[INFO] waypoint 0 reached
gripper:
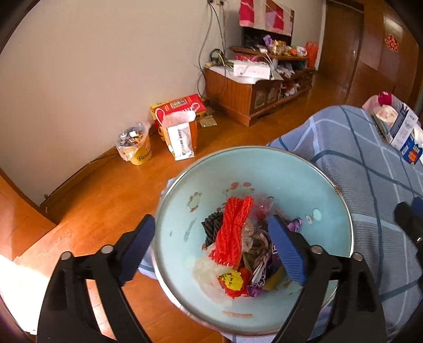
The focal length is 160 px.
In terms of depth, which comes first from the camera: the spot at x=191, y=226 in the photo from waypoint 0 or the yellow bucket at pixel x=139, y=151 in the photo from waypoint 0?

the spot at x=191, y=226 in the photo from waypoint 0

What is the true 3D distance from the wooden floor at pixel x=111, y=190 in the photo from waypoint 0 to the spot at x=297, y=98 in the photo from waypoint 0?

around 210.3 centimetres

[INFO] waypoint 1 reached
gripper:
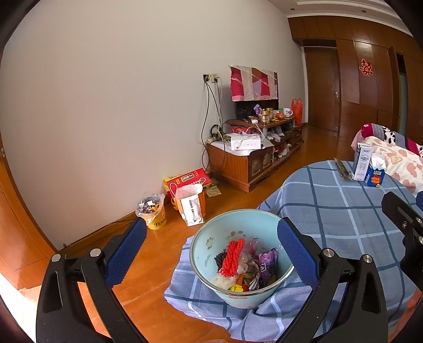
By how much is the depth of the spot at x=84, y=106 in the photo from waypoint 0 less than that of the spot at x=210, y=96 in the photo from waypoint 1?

72.3 centimetres

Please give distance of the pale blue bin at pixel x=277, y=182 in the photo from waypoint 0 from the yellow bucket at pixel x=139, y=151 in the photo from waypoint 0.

around 88.3 centimetres

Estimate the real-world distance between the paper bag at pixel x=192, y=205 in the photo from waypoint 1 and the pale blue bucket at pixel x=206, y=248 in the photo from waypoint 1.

around 73.9 centimetres

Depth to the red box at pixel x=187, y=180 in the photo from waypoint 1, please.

around 126.7 centimetres

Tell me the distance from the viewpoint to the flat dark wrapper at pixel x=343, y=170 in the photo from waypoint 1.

around 44.6 centimetres

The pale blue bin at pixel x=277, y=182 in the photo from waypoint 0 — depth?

around 23.5 centimetres

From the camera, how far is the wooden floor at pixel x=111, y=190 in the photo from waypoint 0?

around 89.8 centimetres

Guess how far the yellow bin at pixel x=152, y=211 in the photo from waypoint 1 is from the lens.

around 108.6 centimetres

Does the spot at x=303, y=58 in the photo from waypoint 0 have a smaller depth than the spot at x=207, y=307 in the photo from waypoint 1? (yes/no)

no

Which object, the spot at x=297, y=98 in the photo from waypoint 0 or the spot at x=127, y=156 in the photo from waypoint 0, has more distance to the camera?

the spot at x=297, y=98 in the photo from waypoint 0

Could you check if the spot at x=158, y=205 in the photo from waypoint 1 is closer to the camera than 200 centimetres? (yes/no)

yes

